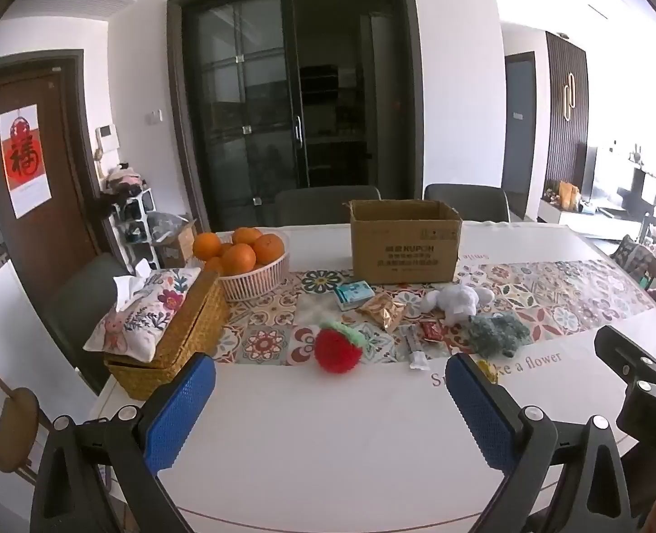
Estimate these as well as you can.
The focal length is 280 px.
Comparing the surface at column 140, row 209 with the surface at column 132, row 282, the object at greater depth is the surface at column 140, row 209.
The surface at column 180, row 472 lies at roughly 0.3 m from the camera.
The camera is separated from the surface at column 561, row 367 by 0.3 m.
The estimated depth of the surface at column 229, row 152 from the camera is 1.7 m.
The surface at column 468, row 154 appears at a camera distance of 1.5 m.
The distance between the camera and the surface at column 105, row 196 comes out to 1.4 m.
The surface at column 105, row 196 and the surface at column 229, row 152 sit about 0.9 m from each other.
